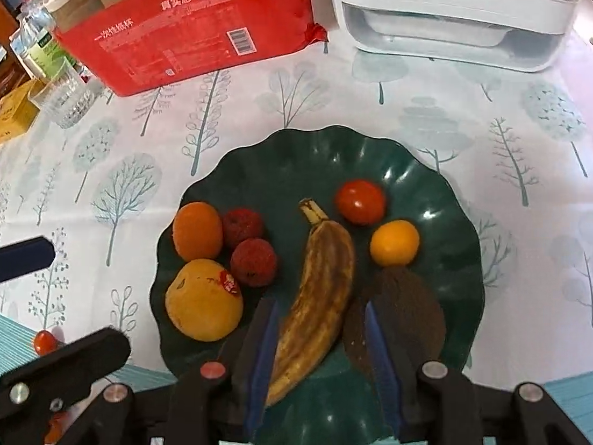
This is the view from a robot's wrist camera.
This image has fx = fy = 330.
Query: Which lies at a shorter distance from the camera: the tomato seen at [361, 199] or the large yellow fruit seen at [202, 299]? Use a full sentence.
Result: Comparing how far the tomato seen at [361, 199] and the large yellow fruit seen at [202, 299] are from the camera, the nearer is the large yellow fruit.
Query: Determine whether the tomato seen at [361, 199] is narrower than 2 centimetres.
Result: No
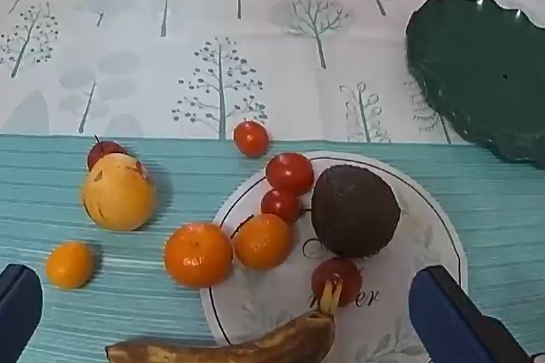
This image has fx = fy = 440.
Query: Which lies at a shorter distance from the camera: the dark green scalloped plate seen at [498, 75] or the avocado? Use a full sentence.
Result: Comparing how far the dark green scalloped plate seen at [498, 75] and the avocado are from the camera, the nearer is the avocado.
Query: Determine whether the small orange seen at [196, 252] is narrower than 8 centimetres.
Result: Yes
